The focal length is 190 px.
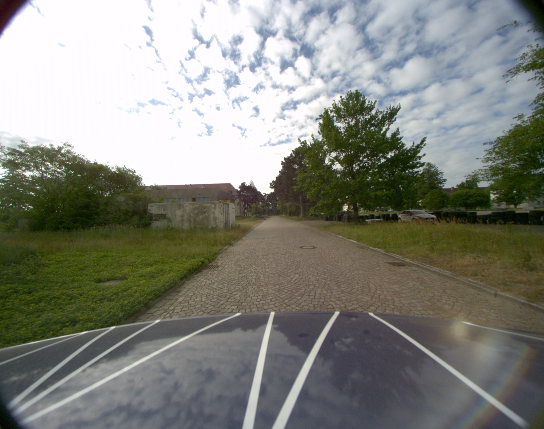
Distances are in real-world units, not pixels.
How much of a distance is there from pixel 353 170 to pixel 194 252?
1561 cm

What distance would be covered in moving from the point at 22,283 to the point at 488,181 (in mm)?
14832

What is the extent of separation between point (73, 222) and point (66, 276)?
1279 cm

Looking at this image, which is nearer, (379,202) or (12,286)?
(12,286)

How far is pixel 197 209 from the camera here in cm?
1505

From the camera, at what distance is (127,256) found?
7.22m

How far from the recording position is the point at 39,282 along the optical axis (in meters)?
4.14

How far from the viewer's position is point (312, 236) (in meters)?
14.2

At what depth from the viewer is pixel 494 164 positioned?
24.3ft

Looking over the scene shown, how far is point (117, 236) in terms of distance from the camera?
11.4m

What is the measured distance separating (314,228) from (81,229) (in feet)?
66.5

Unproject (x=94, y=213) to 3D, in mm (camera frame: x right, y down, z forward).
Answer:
(-13093, -239, 13991)

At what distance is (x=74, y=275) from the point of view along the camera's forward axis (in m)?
5.00

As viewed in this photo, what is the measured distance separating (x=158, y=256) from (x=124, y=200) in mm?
10592

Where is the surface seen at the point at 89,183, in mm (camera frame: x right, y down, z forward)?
(-14236, -2594, 14832)

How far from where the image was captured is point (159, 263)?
6.29 metres

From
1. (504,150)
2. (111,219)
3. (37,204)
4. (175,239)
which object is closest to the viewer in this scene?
(504,150)

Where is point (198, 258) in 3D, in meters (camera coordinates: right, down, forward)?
(-2.58, 1.45, 6.58)

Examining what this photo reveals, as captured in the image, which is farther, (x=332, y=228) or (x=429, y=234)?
(x=332, y=228)

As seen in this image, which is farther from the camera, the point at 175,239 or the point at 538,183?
the point at 175,239

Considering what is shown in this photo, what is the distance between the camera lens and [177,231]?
43.7 feet

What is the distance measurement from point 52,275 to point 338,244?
35.4 ft

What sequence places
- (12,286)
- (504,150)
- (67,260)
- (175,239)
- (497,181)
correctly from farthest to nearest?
(175,239), (497,181), (504,150), (67,260), (12,286)
